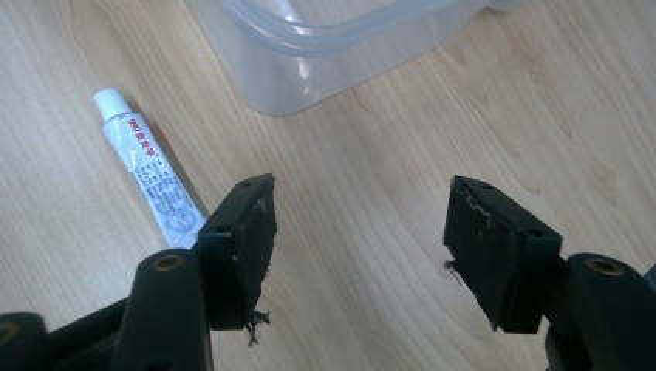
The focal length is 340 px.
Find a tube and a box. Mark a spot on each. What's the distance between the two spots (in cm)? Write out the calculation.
Tube: pixel (150, 178), depth ≈ 18.0 cm
Box: pixel (310, 53), depth ≈ 13.0 cm
Gap across the image ≈ 10.0 cm
Depth gap = 18.0 - 13.0 = 5.0 cm
Total distance = √(gap across the image² + depth gap²) = √(10.0² + 5.0²) = 11.2 cm
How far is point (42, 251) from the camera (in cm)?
17.8
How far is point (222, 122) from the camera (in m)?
0.21
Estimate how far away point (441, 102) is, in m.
0.25
